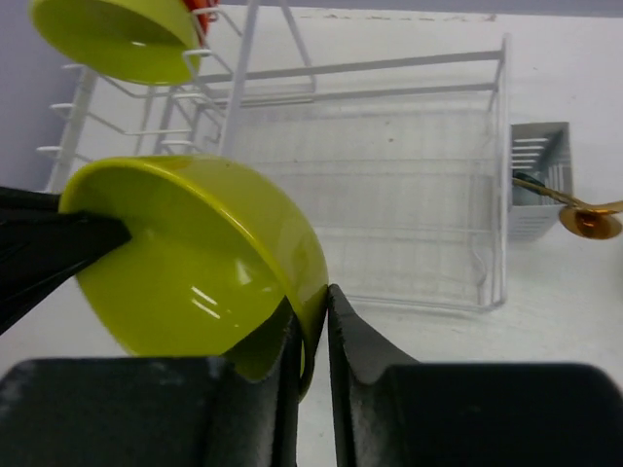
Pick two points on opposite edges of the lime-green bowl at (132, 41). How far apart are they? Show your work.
True span ~ 10.5 cm
Edge pixels: (49, 42), (198, 42)
Span in the image = 198 - 49 = 149 px
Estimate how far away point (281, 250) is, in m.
0.115
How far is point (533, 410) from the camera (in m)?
0.031
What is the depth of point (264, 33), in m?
0.613
